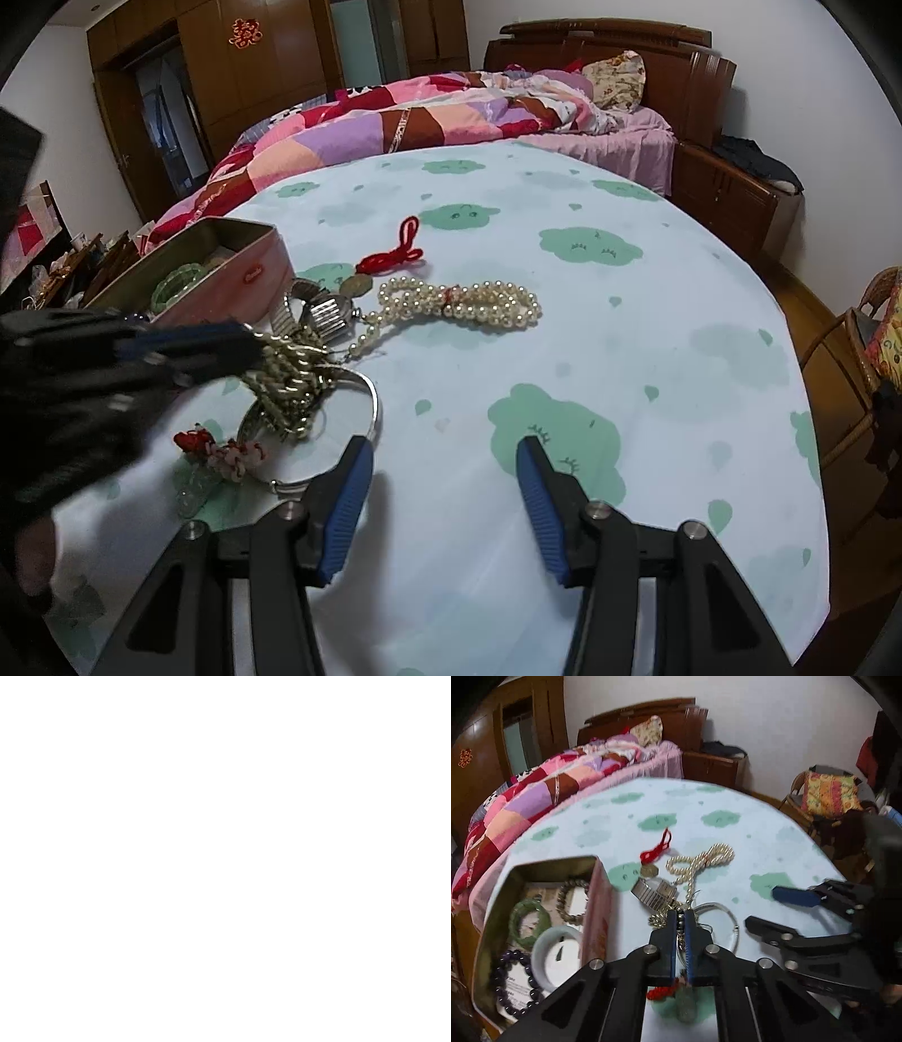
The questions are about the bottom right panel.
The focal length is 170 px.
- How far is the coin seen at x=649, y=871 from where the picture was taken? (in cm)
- 21.2 cm, roughly.
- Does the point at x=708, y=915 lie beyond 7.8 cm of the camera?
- yes
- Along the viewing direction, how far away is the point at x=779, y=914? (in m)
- That's 0.163 m.
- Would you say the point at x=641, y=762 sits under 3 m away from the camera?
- yes
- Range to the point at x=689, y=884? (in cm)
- Somewhere near 19.4 cm.
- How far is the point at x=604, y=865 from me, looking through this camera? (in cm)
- 22.0 cm, roughly.
